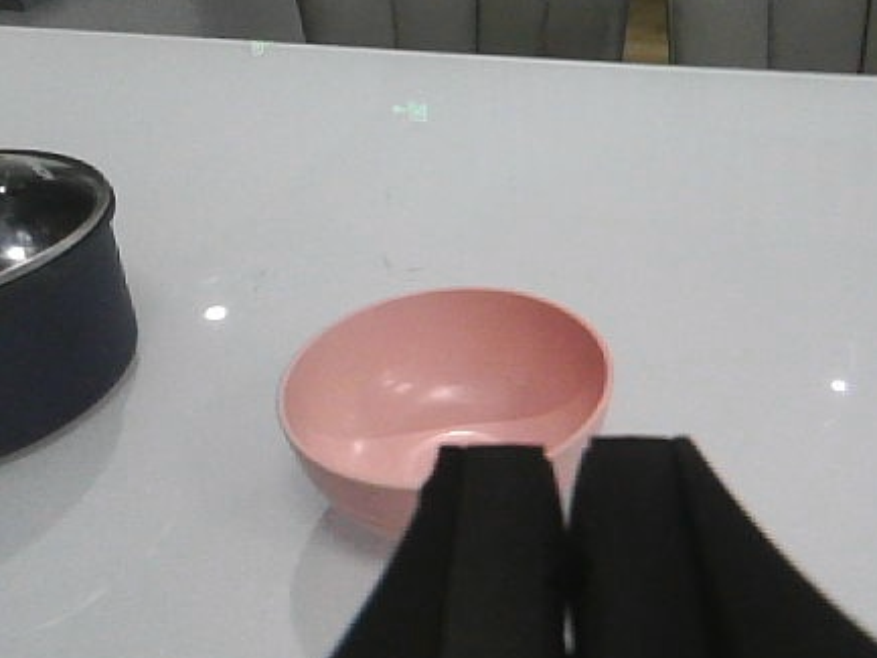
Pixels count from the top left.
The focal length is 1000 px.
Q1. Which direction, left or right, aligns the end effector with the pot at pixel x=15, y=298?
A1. left

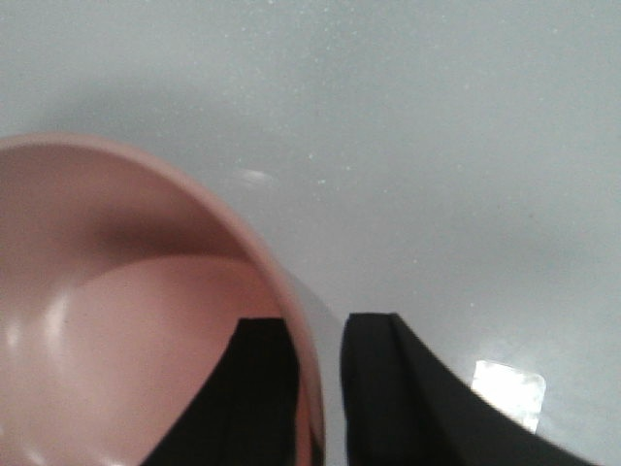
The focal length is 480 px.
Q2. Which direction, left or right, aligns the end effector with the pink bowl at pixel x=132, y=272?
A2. left

